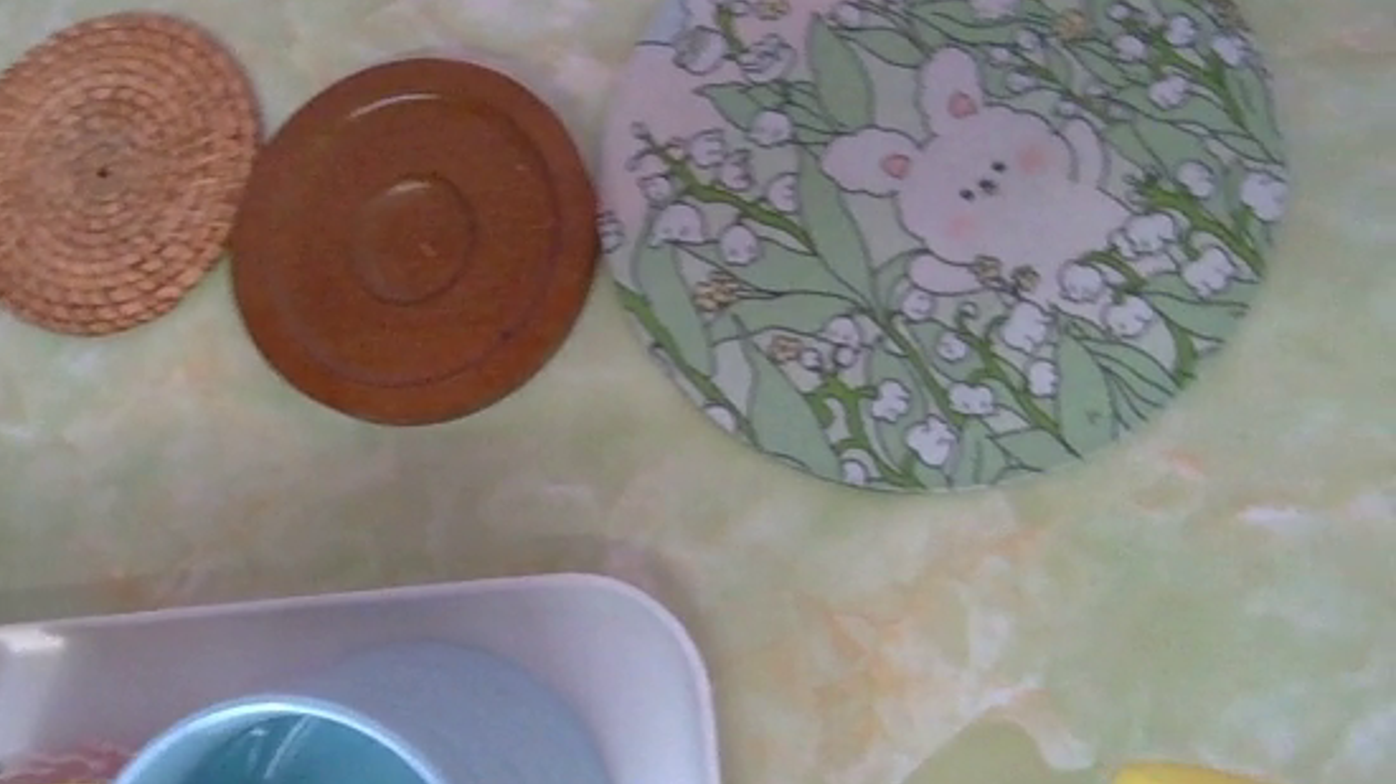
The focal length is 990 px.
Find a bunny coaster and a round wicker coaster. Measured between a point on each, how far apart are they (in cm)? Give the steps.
Bunny coaster: at (942, 161), depth ≈ 26.8 cm
Round wicker coaster: at (102, 168), depth ≈ 31.2 cm
Difference in the image plane ≈ 25.1 cm
Depth difference = 31.2 − 26.8 = 4.4 cm
Distance = √(difference in the image plane² + depth difference²) = √(25.1² + 4.4²) = 25.5 cm
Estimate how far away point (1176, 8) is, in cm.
26.4
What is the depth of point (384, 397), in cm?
27.8
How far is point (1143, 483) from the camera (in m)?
0.249
